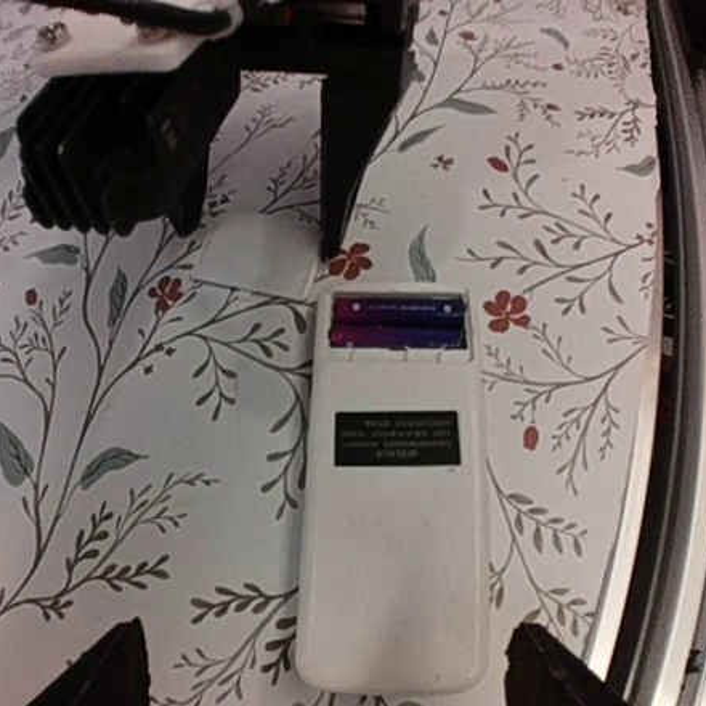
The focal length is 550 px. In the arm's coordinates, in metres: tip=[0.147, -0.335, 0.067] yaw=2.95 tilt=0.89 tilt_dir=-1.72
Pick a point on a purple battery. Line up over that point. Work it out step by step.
Purple battery: at (353, 312)
Where the gripper would land: (338, 644)
Offset right in the picture ≈ 0.006 m
Offset up in the picture ≈ 0.105 m
Picture right, in the arm's axes = (cos(yaw), sin(yaw)) = (cos(2.95), sin(2.95)) = (-0.982, 0.190)
Picture up, in the arm's axes = (-sin(yaw), cos(yaw)) = (-0.190, -0.982)
Move = offset right × picture right + offset up × picture up = 0.006 × (-0.982, 0.190) + 0.105 × (-0.190, -0.982) = (-0.026, -0.102) m
Goal = tip + move = (0.147, -0.335) + (-0.026, -0.102) = (0.121, -0.437) m
Length of the move = √((-0.026)² + (-0.102)²) = 0.105 m
Lined up before moving (within 0.02 m)? 0.105 ≥ 0.02, so no
